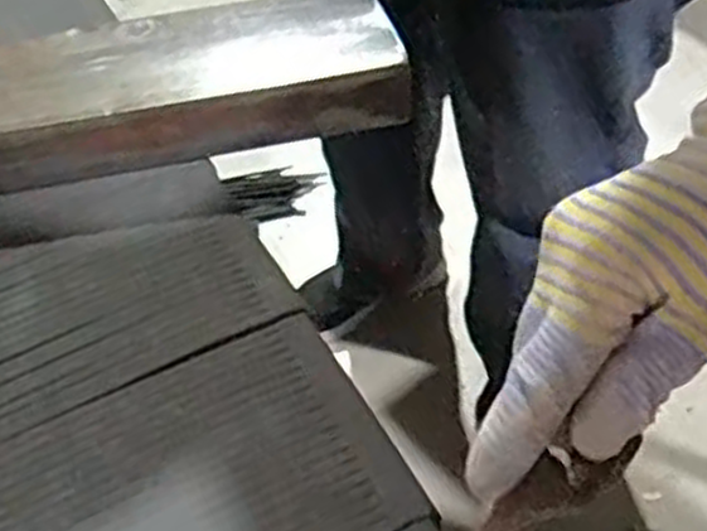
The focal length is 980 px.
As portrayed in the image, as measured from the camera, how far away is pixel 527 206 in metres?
1.06

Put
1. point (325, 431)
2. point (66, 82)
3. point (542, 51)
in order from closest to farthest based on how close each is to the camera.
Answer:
point (325, 431) < point (66, 82) < point (542, 51)

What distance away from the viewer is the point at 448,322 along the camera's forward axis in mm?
1584

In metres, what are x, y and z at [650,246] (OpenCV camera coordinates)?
(0.098, -0.006, 0.329)

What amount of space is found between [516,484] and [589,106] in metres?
0.67

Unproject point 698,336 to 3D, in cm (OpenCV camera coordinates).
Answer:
(11.4, 2.3, 33.1)

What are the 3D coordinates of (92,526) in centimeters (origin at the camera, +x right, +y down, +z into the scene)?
(-9.9, 9.8, 36.7)

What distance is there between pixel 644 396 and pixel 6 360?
0.26m

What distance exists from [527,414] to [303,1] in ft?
0.93

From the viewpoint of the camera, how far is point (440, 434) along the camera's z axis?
1.47 meters

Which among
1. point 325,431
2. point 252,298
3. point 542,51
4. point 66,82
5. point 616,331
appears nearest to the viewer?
point 616,331

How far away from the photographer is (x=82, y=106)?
18.42 inches

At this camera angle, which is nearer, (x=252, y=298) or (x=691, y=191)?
(x=691, y=191)

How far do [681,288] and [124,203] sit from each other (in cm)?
27.1

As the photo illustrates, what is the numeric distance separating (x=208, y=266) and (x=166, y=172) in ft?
0.22

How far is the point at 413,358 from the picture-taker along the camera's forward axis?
5.107 feet

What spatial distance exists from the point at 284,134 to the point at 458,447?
1.03 metres

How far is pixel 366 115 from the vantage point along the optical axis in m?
0.50

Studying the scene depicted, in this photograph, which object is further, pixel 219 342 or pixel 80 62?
pixel 80 62

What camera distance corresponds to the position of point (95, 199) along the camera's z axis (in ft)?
1.57

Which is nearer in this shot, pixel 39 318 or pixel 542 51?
pixel 39 318

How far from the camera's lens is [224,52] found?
1.634ft

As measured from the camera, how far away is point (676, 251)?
33.0 centimetres
